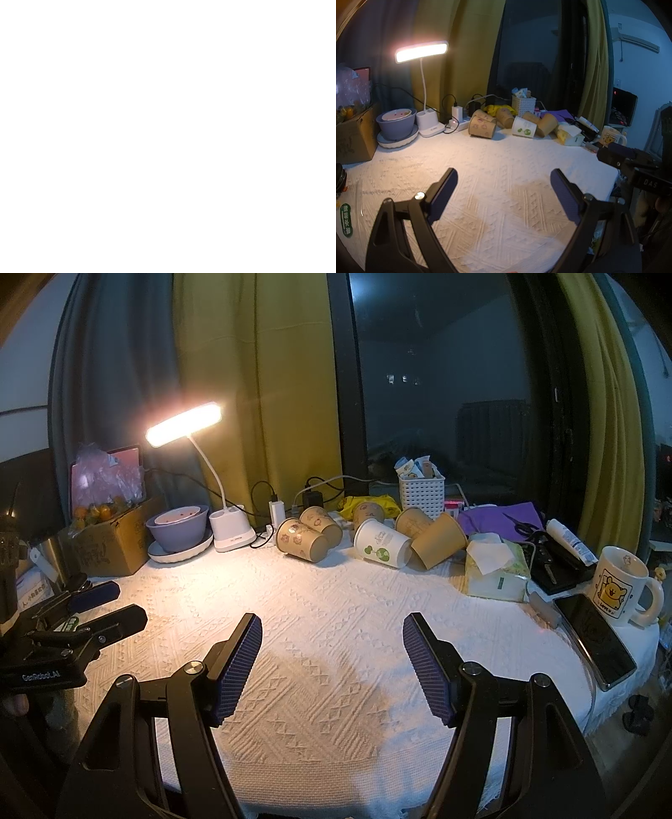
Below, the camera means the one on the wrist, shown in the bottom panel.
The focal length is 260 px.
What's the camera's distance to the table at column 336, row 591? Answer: 38.0 cm.
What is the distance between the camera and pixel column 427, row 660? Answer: 8.5 cm.
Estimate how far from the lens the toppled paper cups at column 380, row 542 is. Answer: 40.8 cm.
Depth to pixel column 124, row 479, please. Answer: 47.7 cm.
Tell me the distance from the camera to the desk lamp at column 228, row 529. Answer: 57.6 cm.
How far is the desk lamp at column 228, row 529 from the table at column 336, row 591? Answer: 33.5 cm.
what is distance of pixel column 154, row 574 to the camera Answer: 45.1 cm.
